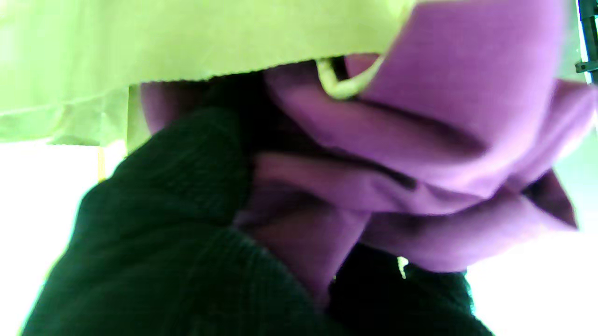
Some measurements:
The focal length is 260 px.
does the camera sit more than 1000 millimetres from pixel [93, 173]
no
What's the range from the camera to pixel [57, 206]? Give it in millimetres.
I'd say 463 millimetres.
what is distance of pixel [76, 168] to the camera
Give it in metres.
Close to 0.482 metres.
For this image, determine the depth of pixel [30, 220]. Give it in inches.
I'd say 17.7 inches.
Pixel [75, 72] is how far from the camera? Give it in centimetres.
Its depth is about 10.2 centimetres.
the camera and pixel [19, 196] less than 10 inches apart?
no
